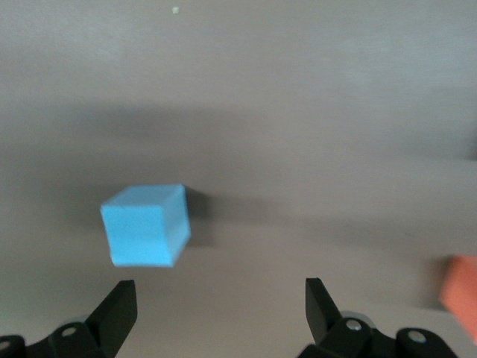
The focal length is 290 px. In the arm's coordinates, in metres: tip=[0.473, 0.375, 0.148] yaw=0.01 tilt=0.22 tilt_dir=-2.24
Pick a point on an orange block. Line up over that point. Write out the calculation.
Orange block: at (459, 287)
Where the gripper would land: (248, 196)
Gap right in the image ≈ 0.212 m
Gap up in the image ≈ -0.081 m
Image right, in the arm's axes = (cos(yaw), sin(yaw)) = (cos(0.01), sin(0.01)) = (1.000, 0.010)
Image up, in the arm's axes = (-sin(yaw), cos(yaw)) = (-0.010, 1.000)
Move = gap right * image right + gap up * image up = 0.212 * (1.000, 0.010) + (-0.081) * (-0.010, 1.000) = (0.213, -0.079) m
Target = tip + move = (0.473, 0.375) + (0.213, -0.079) = (0.686, 0.296) m
Length of the move = sqrt(0.213^2 + (-0.079)^2) = 0.227 m
Lined up before moving (within 0.02 m)? 0.227 >= 0.02, so no
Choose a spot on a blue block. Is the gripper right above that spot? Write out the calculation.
Blue block: at (144, 218)
Where the gripper would land: (248, 196)
Gap right in the image ≈ -0.077 m
Gap up in the image ≈ 0.008 m, after correcting for the viewing angle (in raw pixels, the point is below the landing spot)
Image right, in the arm's axes = (cos(yaw), sin(yaw)) = (cos(0.01), sin(0.01)) = (1.000, 0.010)
Image up, in the arm's axes = (-sin(yaw), cos(yaw)) = (-0.010, 1.000)
Move = gap right * image right + gap up * image up = -0.077 * (1.000, 0.010) + 0.008 * (-0.010, 1.000) = (-0.077, 0.007) m
Target = tip + move = (0.473, 0.375) + (-0.077, 0.007) = (0.396, 0.382) m
Length of the move = sqrt((-0.077)^2 + 0.007^2) = 0.077 m
Lined up (within 0.02 m)? 0.077 >= 0.02, so no
